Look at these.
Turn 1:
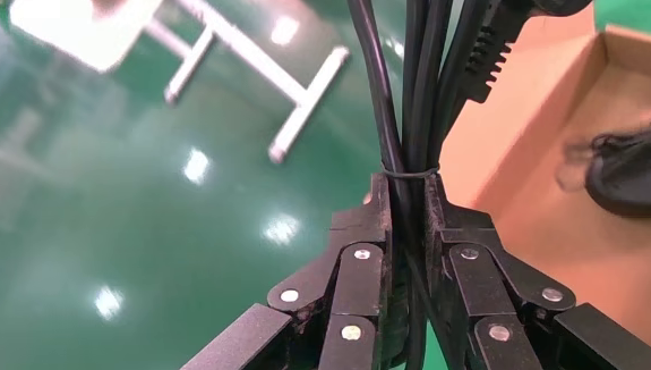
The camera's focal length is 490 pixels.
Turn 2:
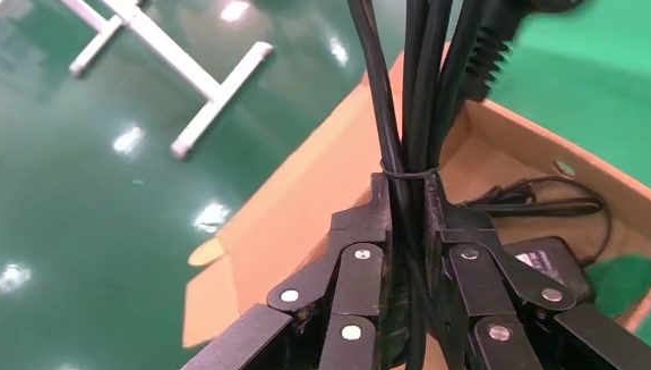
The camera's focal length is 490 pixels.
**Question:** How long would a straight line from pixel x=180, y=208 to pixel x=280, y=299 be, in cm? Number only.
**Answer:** 156

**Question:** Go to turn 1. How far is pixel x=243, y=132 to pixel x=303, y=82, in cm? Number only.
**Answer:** 31

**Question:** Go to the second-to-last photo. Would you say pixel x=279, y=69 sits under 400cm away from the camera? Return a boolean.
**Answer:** true

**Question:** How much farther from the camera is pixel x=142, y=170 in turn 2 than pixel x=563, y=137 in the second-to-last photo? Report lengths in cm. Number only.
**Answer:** 130

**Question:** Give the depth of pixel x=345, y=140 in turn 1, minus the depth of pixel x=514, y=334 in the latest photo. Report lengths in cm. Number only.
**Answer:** 159

